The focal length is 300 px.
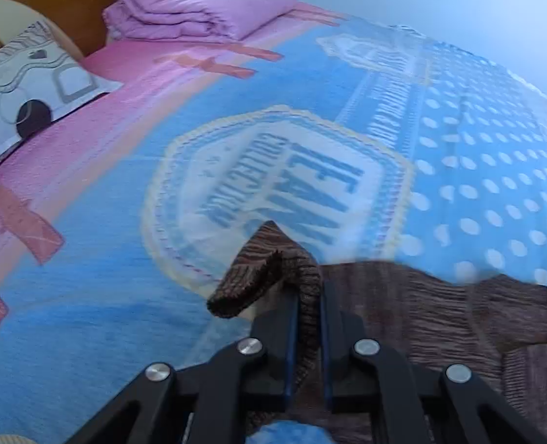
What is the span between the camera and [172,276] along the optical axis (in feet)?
0.930

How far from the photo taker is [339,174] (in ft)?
1.230

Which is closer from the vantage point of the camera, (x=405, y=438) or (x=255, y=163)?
(x=405, y=438)

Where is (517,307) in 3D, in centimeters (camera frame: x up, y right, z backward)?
(-10.6, 28.7, -25.7)

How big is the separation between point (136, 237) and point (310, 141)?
266mm

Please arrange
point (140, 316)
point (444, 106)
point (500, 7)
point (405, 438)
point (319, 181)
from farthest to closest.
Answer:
point (500, 7) → point (444, 106) → point (319, 181) → point (140, 316) → point (405, 438)

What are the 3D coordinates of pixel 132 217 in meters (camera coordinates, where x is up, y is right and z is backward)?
(0.004, -0.165, -0.322)

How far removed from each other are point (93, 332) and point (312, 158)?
1.095 feet

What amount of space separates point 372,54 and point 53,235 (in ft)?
2.597

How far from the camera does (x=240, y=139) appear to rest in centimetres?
41.6

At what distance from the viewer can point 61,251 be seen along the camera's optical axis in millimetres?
284

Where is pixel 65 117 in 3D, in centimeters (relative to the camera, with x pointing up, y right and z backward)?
(19.2, -40.4, -44.4)

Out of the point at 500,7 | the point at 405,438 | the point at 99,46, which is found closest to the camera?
the point at 405,438

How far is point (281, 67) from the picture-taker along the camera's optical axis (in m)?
0.570

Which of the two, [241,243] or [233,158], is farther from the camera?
[233,158]

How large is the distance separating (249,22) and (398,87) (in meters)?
0.458

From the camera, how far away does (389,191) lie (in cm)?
36.1

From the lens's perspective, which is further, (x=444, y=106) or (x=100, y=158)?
(x=444, y=106)

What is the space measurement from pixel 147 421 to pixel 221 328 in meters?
0.215

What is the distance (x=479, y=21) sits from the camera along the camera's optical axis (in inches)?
48.51

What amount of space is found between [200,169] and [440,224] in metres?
0.318

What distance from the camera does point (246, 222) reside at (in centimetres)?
33.0

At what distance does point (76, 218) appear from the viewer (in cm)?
31.3
